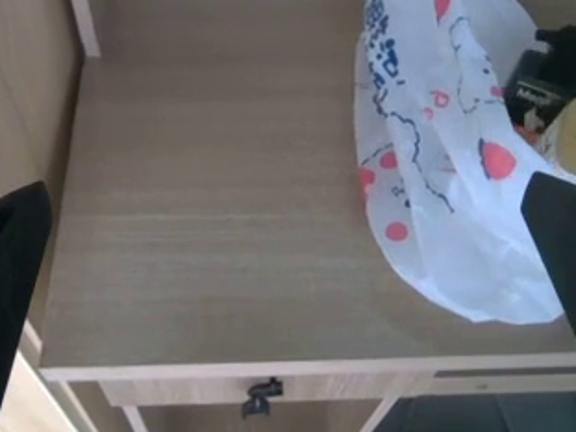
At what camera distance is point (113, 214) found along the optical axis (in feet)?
1.661

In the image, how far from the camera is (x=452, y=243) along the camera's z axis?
45.5 centimetres

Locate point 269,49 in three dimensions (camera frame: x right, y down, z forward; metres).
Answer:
(-0.022, -0.167, 0.636)

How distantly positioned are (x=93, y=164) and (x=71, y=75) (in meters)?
0.107

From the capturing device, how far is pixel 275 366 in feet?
1.479

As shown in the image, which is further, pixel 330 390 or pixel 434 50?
pixel 330 390

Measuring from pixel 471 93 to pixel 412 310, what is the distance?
6.42 inches

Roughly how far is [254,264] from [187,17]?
11.98 inches

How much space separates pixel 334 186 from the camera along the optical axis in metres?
0.543

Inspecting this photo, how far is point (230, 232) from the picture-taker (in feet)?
1.659

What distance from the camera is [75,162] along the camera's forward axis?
53.3cm

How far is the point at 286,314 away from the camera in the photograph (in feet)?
1.542

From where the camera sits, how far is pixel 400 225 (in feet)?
1.553

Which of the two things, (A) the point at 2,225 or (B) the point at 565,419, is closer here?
(A) the point at 2,225

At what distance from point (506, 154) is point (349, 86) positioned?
232 millimetres

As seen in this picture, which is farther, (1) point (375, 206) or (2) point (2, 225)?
(1) point (375, 206)

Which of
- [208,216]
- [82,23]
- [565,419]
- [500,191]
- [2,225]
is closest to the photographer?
[2,225]

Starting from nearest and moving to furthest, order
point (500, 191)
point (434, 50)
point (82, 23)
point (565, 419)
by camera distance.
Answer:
point (500, 191) < point (434, 50) < point (82, 23) < point (565, 419)

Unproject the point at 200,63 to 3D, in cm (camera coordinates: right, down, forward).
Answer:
(-8.9, -14.9, 61.5)

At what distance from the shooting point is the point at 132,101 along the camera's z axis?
579 millimetres

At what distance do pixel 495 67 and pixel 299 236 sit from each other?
0.848 ft

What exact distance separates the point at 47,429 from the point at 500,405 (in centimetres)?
81.7

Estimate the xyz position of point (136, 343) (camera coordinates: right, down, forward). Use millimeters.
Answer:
(-112, 94, 445)
